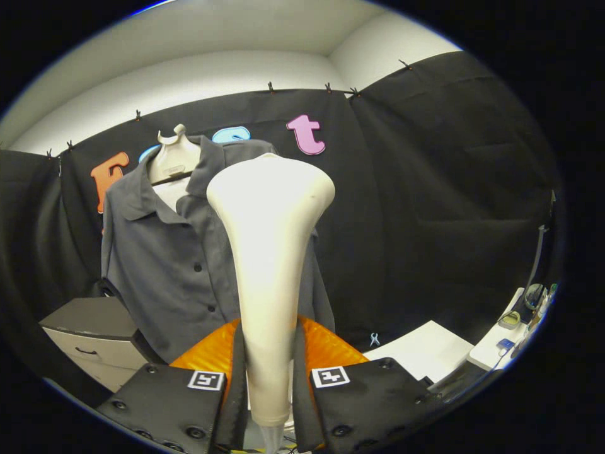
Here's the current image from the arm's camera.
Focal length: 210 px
As the crow flies, the grey button-up shirt at 162,265 to the white garment steamer at 268,252 is 33 centimetres.
The white garment steamer at 268,252 sits 12 centimetres from the camera.
When point 255,371 and point 128,251 are compared by distance to the camera, the closer is point 255,371.
In this image, the depth of the grey button-up shirt at 162,265 is roughly 33 centimetres.
